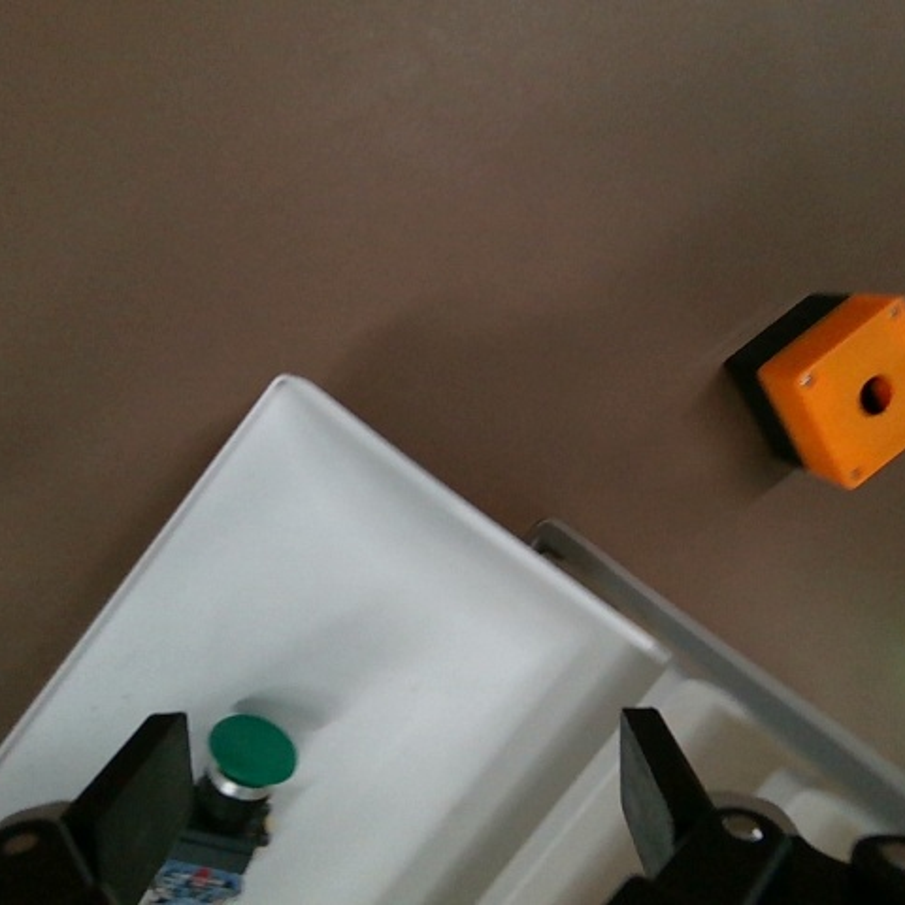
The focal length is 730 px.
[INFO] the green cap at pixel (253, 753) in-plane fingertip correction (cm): left by 7.0 / down by 7.8
